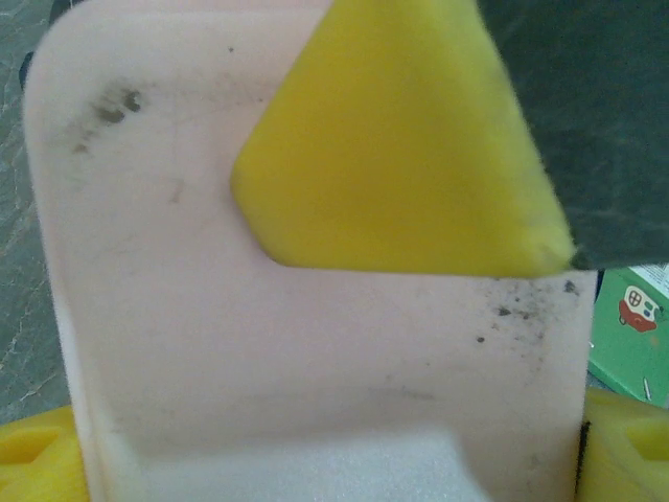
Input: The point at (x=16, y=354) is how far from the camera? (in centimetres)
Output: 26.0 cm
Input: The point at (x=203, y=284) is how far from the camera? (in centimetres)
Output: 6.3 cm
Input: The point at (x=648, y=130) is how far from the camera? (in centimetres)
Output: 3.1 cm
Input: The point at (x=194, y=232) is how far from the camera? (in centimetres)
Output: 6.1 cm
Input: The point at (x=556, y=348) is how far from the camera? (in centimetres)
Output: 6.7 cm
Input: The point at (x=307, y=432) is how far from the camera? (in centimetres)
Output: 6.8 cm
